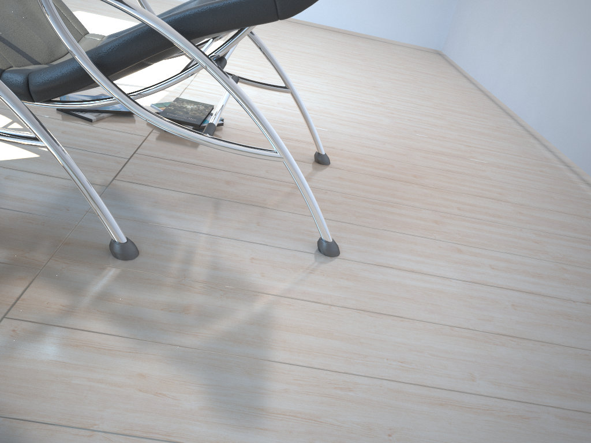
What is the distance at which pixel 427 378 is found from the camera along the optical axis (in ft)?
4.11

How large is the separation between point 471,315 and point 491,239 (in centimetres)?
57

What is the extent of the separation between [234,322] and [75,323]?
14.5 inches

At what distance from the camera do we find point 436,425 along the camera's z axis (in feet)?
3.71

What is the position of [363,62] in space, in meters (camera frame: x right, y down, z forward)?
(0.62, -1.44, 4.63)

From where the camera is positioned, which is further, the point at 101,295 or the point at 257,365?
the point at 101,295

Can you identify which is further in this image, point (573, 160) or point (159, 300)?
point (573, 160)

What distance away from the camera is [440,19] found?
19.2ft

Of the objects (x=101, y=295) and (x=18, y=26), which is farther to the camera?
(x=18, y=26)

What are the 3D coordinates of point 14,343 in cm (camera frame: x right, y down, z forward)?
(-60, 26, 109)

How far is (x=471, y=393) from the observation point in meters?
1.24

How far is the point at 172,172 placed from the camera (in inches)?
76.6

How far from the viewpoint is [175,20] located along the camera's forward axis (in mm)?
1377

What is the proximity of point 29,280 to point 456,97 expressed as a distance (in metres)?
3.68

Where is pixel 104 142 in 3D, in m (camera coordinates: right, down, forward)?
(-0.77, -0.32, 2.05)

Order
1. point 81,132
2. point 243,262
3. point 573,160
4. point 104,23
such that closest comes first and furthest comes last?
point 243,262, point 81,132, point 573,160, point 104,23

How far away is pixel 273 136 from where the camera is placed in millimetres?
1476

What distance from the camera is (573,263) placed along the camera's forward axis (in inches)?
77.1

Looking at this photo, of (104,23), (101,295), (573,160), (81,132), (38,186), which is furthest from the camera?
(104,23)

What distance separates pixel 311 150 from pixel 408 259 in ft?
2.97

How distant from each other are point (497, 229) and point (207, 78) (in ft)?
6.45

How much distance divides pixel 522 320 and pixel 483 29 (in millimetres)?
4043

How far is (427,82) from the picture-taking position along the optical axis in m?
4.45
